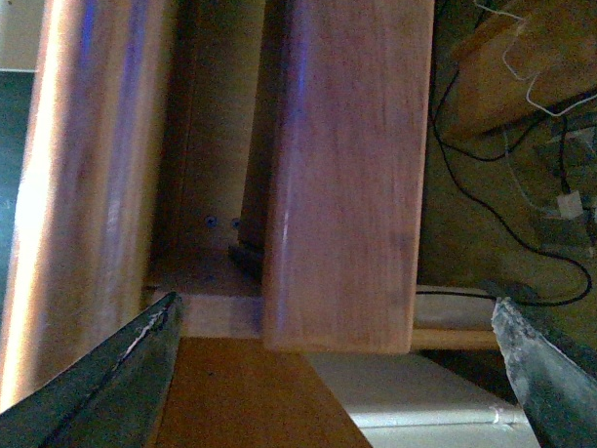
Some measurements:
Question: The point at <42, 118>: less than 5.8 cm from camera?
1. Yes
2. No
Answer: 2

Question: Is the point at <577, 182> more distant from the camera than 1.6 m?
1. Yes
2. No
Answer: 2

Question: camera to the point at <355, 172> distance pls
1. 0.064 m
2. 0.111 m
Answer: 2

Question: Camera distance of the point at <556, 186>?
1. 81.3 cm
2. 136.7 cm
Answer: 1

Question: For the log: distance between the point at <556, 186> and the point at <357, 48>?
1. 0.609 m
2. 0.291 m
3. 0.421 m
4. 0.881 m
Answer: 4

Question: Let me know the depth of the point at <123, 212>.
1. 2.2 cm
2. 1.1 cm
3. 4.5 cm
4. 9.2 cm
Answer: 4

